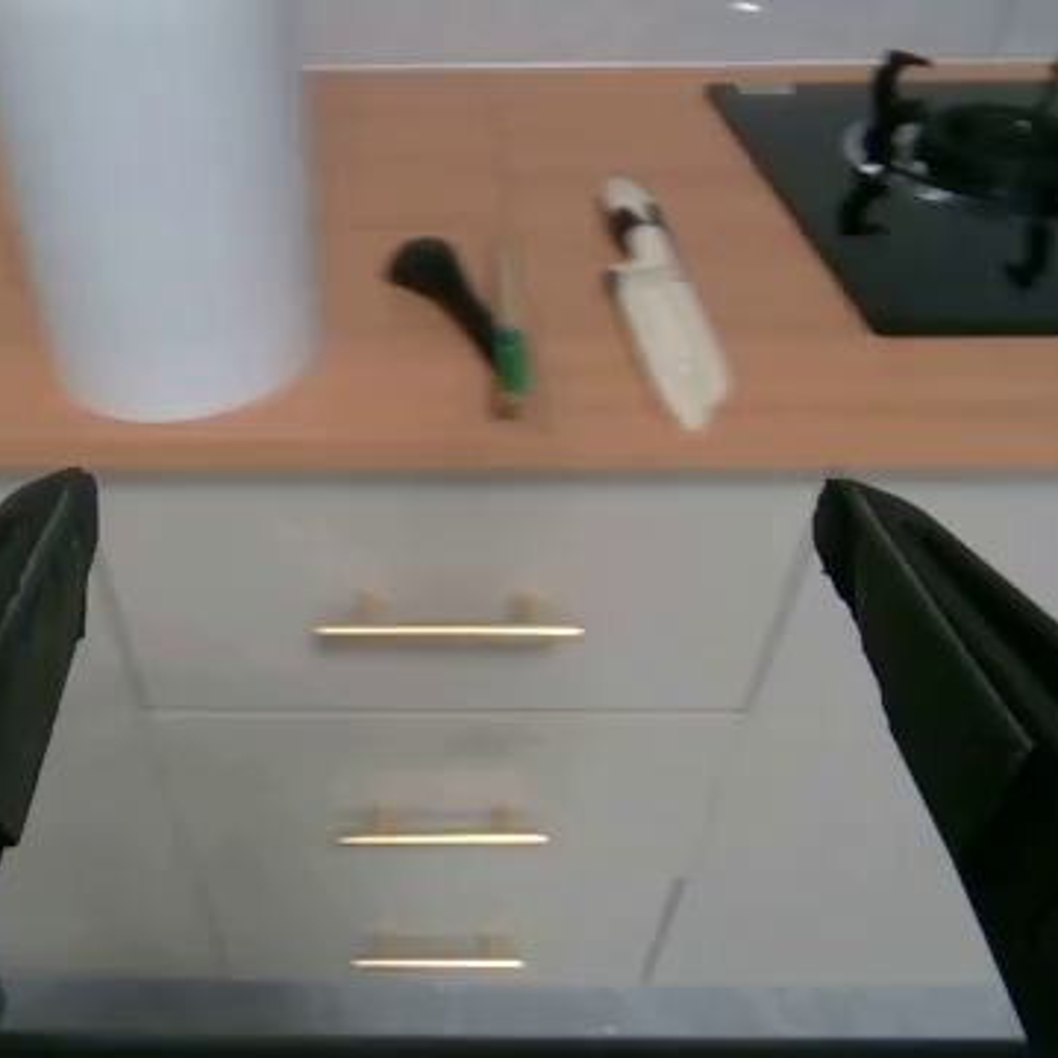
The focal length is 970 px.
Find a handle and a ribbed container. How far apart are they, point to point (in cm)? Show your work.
Handle: at (530, 630), depth ~ 55.0 cm
Ribbed container: at (145, 89), depth ~ 37.1 cm
Difference in the image plane ~ 28.7 cm
Depth difference = 55.0 - 37.1 = 17.9 cm
Total distance = sqrt(difference in the image plane**2 + depth difference**2) = sqrt(28.7**2 + 17.9**2) = 33.8 cm
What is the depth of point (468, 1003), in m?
1.012
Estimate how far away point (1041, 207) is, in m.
0.644
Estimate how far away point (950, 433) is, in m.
0.482
